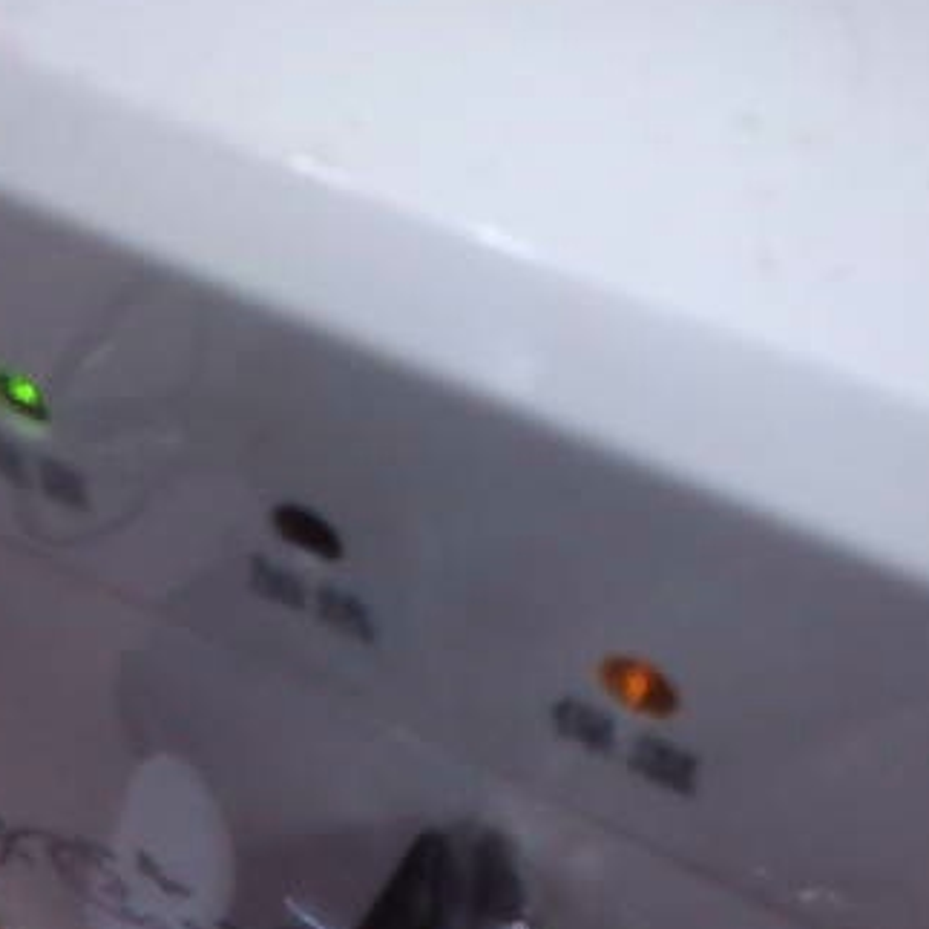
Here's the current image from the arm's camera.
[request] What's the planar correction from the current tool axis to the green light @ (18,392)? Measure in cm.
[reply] Left: 3 cm, then up: 3 cm
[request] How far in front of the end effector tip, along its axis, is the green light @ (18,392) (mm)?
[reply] 14 mm
